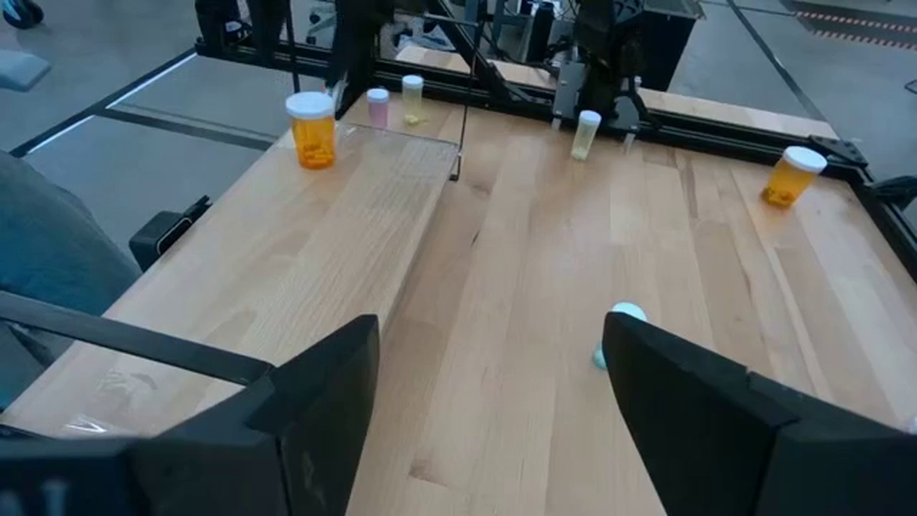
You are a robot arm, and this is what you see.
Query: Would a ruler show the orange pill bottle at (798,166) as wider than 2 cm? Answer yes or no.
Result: Yes
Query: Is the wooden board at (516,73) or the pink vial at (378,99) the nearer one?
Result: pink vial
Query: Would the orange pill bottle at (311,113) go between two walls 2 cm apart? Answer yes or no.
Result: No
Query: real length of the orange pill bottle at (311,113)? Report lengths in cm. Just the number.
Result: 7.5
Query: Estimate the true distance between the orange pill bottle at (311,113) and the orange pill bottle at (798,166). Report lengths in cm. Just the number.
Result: 56.9
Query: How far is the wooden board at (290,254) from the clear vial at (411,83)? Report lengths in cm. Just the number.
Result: 34.0
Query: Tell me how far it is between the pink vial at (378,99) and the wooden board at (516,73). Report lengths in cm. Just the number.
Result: 32.2
